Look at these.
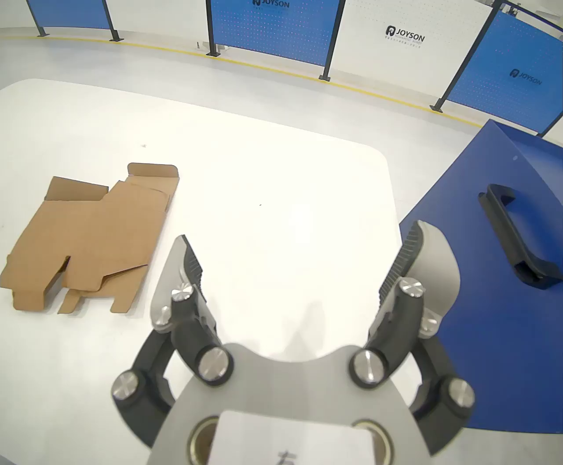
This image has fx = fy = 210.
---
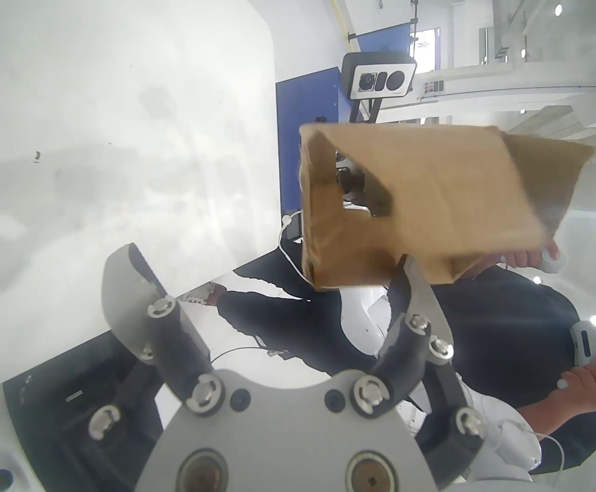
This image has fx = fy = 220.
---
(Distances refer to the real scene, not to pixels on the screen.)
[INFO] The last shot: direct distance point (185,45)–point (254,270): 79.5 cm
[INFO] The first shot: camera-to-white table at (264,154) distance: 41.0 cm
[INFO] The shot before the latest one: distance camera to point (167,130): 41.1 cm
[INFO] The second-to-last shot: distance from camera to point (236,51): 257.6 cm
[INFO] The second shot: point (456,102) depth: 445.8 cm
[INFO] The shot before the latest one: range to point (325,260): 28.7 cm
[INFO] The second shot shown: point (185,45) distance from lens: 34.2 cm
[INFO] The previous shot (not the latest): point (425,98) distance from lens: 256.5 cm
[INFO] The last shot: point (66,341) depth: 23.3 cm
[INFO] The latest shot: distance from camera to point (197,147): 38.4 cm
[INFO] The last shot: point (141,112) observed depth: 29.4 cm
